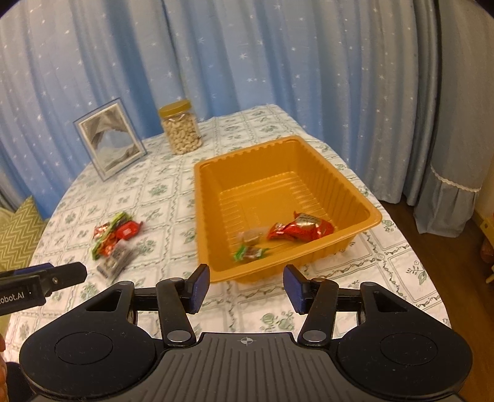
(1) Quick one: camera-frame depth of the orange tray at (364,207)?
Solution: 248 mm
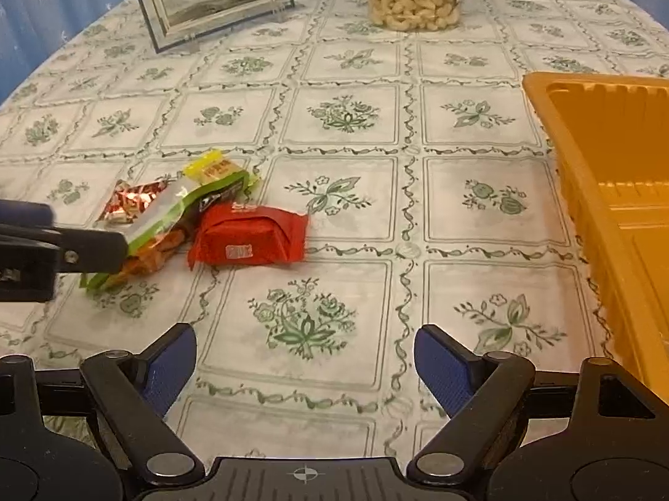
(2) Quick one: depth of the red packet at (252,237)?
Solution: 228 mm
